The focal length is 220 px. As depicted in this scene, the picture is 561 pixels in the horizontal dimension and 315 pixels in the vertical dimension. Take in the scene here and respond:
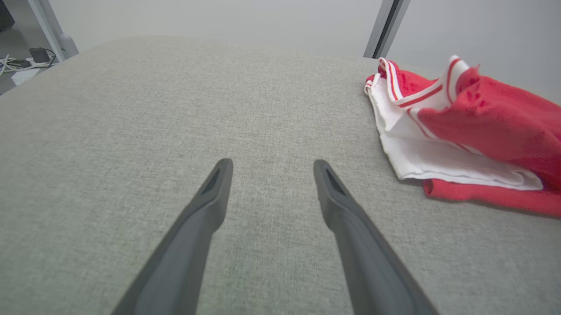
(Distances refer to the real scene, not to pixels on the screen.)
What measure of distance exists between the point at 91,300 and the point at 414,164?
0.711 ft

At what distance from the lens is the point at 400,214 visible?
14.3 cm

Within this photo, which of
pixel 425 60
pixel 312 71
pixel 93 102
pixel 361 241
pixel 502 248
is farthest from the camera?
pixel 425 60

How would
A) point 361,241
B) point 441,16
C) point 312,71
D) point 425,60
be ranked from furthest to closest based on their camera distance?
1. point 425,60
2. point 441,16
3. point 312,71
4. point 361,241

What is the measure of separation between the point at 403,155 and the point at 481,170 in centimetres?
5.9

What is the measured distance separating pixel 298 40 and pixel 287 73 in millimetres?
437

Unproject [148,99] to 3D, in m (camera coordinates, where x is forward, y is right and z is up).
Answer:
(0.214, -0.132, 0.052)

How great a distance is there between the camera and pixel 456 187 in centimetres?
15.1

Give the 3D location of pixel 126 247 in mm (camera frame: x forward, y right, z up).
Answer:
(118, -86, -55)

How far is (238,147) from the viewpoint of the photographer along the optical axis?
173 mm

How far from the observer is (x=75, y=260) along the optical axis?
0.112 m

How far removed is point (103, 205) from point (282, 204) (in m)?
0.114

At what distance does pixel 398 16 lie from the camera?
0.580 meters

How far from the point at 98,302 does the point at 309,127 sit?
18.1 cm

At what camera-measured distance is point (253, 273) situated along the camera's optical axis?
11.5cm

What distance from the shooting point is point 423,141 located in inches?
7.01

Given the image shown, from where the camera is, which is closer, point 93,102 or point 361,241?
point 361,241

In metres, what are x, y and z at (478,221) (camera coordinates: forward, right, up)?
(0.143, 0.139, -0.049)

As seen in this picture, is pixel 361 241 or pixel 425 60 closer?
pixel 361 241

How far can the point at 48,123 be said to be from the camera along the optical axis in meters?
0.182

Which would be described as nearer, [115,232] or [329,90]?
[115,232]

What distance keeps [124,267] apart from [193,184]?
0.059 meters

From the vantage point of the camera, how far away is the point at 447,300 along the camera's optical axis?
0.367ft
